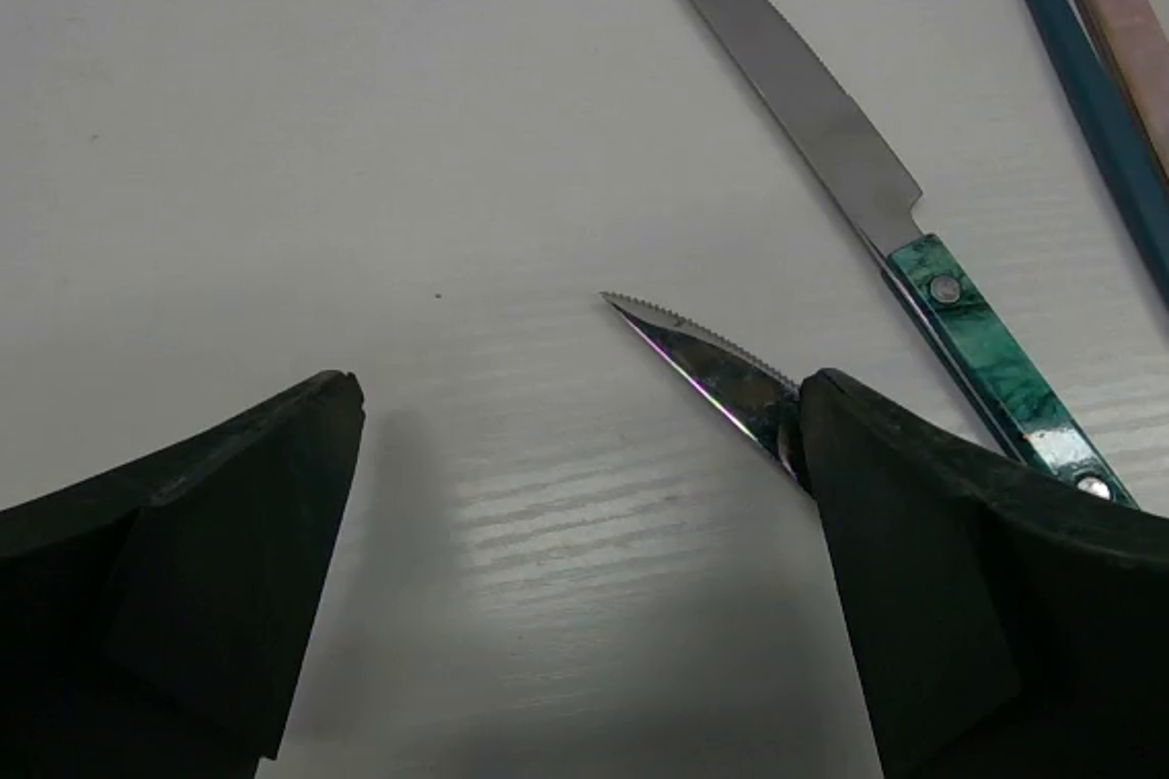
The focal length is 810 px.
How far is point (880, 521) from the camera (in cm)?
11.2
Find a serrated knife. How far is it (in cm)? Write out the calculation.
Location: (691, 358)
Edge pixels: (704, 395), (745, 351)
Size in pixels = sqrt((745 - 704)^2 + (395 - 351)^2) = 60 px
Real size ≈ 1.2 cm
Distance = focal length * real size / size in pixels = 810 * 1.2 / 60 = 16.2 cm
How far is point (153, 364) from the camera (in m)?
0.17
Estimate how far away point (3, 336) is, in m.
0.18
